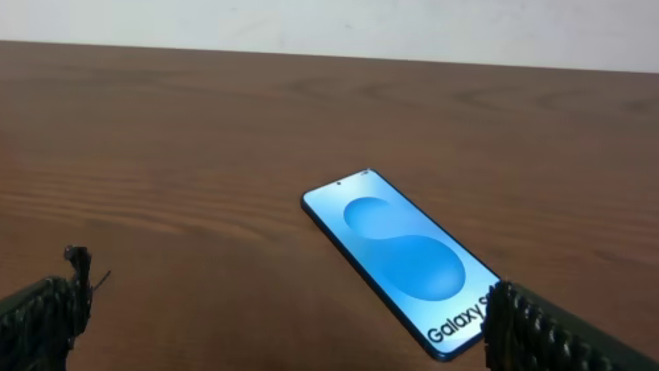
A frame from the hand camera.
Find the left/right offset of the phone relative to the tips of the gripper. 9.1 cm right
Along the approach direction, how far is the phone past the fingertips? ~14.5 cm
